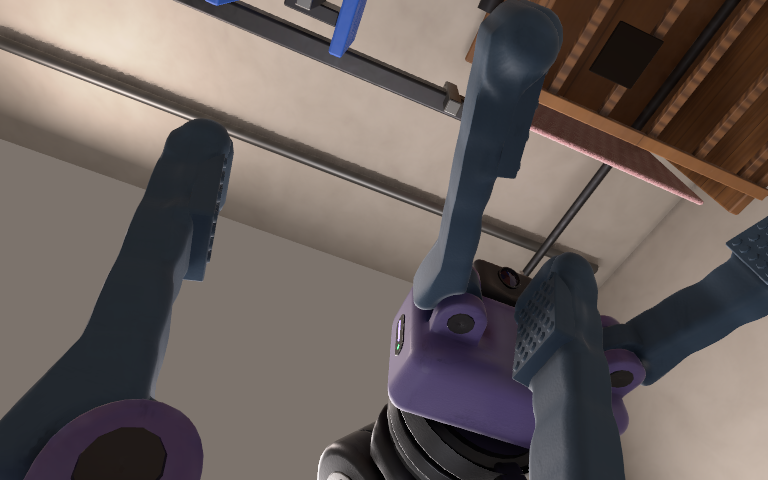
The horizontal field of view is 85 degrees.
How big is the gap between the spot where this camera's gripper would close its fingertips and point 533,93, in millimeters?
57

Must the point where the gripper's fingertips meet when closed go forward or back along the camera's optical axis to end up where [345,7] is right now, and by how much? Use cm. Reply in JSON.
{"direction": "forward", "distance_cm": 126.1}

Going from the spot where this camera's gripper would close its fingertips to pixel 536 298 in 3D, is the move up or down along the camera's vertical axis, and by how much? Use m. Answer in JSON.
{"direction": "down", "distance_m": 0.023}

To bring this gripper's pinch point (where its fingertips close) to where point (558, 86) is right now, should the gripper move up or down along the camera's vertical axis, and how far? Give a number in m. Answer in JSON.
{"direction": "up", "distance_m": 0.583}

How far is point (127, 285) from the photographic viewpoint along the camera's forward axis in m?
0.07

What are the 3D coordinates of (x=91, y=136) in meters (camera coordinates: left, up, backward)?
(2.038, 0.721, -2.939)

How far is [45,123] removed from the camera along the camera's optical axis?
2909 millimetres

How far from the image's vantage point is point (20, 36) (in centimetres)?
259.7

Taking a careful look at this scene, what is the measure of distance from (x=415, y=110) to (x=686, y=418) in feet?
7.71

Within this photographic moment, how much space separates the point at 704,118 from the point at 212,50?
276.9cm

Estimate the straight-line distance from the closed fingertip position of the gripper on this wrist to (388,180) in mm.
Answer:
2858

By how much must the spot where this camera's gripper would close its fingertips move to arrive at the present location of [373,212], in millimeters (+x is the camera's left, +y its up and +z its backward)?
(79, 199, -2983)

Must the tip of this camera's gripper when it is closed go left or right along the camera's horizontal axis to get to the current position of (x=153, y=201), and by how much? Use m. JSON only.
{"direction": "left", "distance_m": 0.052}

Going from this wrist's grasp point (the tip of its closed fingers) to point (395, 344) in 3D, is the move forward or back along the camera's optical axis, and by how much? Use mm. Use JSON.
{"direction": "forward", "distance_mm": 30}

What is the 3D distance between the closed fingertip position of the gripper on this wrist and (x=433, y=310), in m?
0.04

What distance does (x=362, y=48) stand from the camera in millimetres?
2494

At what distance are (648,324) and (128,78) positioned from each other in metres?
3.25

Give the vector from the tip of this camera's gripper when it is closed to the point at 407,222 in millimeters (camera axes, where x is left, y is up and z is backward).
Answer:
(-174, 126, -3010)

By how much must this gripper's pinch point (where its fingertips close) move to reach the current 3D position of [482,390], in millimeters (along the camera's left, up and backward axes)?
(-32, -56, -8)

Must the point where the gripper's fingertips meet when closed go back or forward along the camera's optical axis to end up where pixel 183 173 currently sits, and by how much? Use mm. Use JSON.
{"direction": "back", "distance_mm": 35}
